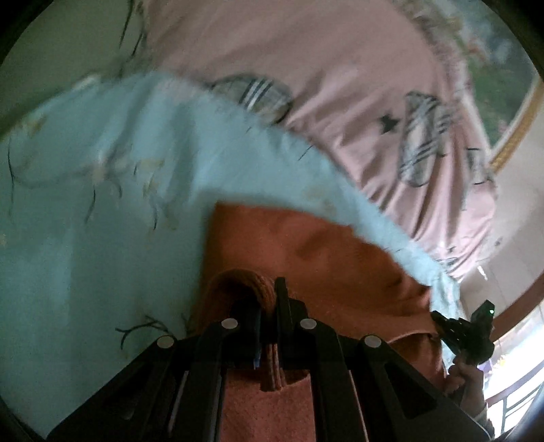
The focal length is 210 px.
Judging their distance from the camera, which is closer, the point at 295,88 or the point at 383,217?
the point at 295,88

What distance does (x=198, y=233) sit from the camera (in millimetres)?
164

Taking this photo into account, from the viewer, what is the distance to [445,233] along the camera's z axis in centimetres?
47.4

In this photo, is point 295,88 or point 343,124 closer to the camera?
point 295,88

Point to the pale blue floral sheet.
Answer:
(85,238)

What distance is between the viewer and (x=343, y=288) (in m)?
0.219

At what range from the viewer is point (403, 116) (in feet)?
0.863

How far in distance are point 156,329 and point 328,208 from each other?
26.6 centimetres

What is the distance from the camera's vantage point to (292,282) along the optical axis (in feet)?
0.602

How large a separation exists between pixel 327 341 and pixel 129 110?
266 millimetres

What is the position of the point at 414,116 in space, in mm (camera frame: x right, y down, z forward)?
(254, -194, 258)

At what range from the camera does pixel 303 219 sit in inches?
8.94

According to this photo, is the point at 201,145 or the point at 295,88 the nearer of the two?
the point at 201,145

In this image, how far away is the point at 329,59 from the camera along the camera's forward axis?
8.74 inches

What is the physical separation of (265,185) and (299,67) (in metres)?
0.192

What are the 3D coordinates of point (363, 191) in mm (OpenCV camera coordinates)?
(197, -76, 398)

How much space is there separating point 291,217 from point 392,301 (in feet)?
0.688

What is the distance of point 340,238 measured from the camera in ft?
0.819
